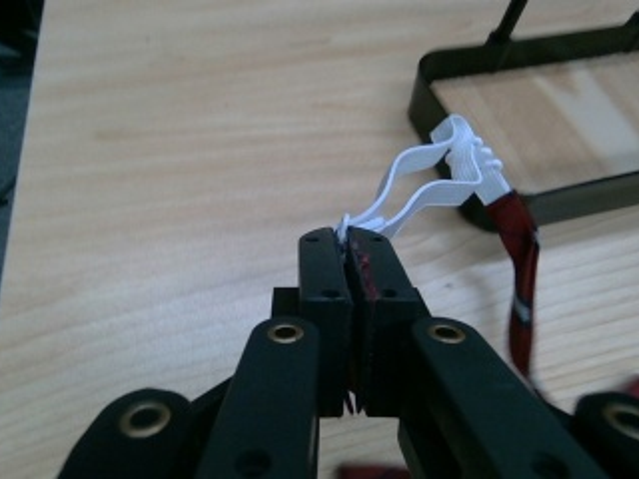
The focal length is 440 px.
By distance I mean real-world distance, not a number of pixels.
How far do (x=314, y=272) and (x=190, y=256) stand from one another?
0.371ft

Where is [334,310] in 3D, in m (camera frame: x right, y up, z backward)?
(0.003, -0.013, -0.080)

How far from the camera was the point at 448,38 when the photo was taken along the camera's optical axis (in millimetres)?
284

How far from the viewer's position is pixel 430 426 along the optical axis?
0.228ft

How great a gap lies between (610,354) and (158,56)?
27.6 centimetres

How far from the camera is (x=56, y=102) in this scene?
9.10 inches

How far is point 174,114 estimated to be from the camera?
232mm

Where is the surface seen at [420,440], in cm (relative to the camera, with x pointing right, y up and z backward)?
(1.6, -3.3, -7.2)

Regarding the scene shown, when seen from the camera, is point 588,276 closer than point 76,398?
No

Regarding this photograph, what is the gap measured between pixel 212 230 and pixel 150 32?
158mm

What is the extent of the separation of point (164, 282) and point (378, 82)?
0.17 m

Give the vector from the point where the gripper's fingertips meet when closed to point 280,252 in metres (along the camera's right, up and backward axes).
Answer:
(-0.021, 0.002, -0.078)

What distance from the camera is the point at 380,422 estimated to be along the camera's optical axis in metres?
0.16

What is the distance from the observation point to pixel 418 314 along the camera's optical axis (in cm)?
8.1

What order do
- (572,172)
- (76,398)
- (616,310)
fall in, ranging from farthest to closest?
(572,172) → (616,310) → (76,398)

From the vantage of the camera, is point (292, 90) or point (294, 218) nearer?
point (294, 218)

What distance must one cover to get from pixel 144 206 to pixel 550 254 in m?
0.19

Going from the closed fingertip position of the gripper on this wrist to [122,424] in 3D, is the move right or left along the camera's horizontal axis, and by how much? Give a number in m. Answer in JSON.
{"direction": "left", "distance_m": 0.029}

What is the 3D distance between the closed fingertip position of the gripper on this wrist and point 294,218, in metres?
0.09

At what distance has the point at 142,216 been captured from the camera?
0.645 ft

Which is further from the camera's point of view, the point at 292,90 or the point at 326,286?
the point at 292,90

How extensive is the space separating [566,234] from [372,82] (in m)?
0.13

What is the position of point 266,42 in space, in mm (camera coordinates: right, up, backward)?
(-34, 123, -270)

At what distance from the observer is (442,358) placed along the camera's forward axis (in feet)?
0.22

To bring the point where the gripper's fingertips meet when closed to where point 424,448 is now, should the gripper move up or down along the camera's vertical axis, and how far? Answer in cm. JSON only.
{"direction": "down", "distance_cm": 2.6}

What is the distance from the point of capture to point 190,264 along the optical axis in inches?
7.30

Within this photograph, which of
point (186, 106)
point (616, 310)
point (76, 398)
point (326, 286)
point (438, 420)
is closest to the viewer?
point (438, 420)
